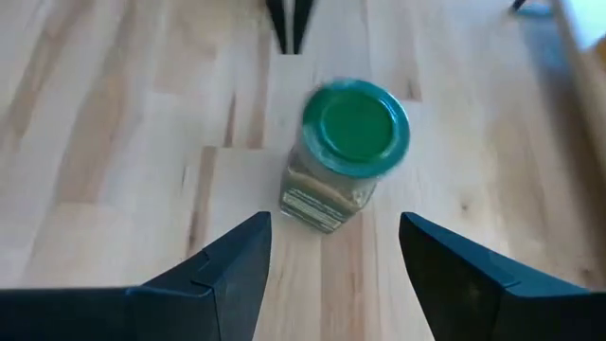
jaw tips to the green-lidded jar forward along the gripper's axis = 0.6 in
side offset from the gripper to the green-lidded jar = Right 0.2 in
